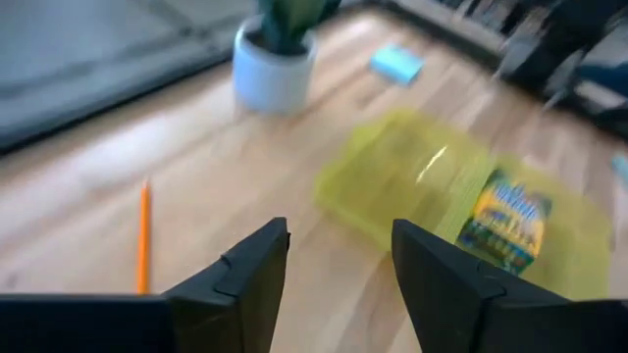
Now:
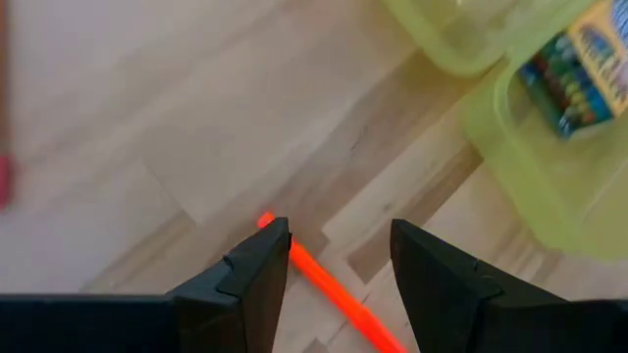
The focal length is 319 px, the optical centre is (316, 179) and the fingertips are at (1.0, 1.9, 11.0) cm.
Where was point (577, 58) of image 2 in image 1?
[488, 229]
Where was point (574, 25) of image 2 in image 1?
[477, 211]
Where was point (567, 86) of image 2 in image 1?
[495, 246]
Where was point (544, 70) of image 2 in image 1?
[475, 238]
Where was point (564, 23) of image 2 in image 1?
[470, 211]
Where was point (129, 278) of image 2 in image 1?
out of view
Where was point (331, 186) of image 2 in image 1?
out of view
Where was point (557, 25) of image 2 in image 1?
[467, 214]
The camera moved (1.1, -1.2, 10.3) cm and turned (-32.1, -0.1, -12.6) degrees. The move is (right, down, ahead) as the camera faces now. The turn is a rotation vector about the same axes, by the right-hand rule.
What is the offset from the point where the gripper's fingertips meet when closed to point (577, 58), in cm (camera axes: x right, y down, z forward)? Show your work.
Same point in image 1: (488, 229)
Lens distortion: small
Without the rotation = (488, 229) rotated by (32.1, 0.1, 12.6) degrees = (500, 84)
Disparity in x = 500 - 577 = -77 px
Pixels from centre = 500 - 316 = 184 px
Depth = (focal length × move right - pixels from centre × move ahead) / disparity = (319 × 1.1 - 184 × 10.3) / (-77) = (350.9 - 1895.2) / (-77) = -1544.3 / (-77) = 20.1 cm
Right of the camera ≈ 16.7 cm
Down from the camera ≈ -7.8 cm
Offset = (right, down, depth) - fingertips = (16.7, -7.8, 20.1) - (1.0, 1.9, 11.0) = (15.7, -9.7, 9.1) cm
If I closed now, would that point be between the fingertips? no
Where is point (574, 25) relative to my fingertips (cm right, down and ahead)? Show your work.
Same point in image 1: (477, 211)
Lens distortion: small
Without the rotation = (477, 211) rotated by (32.1, 0.1, 12.6) degrees = (499, 63)
Disparity in x = 499 - 574 = -75 px
Pixels from centre = 499 - 316 = 183 px
Depth = (focal length × move right - pixels from centre × move ahead) / disparity = (319 × 1.1 - 183 × 10.3) / (-75) = (350.9 - 1884.9) / (-75) = -1534 / (-75) = 20.5 cm
Right of the camera ≈ 16.9 cm
Down from the camera ≈ -10.0 cm
Offset = (right, down, depth) - fingertips = (16.9, -10.0, 20.5) - (1.0, 1.9, 11.0) = (15.9, -11.9, 9.5) cm
If I closed now, would that point be between the fingertips? no
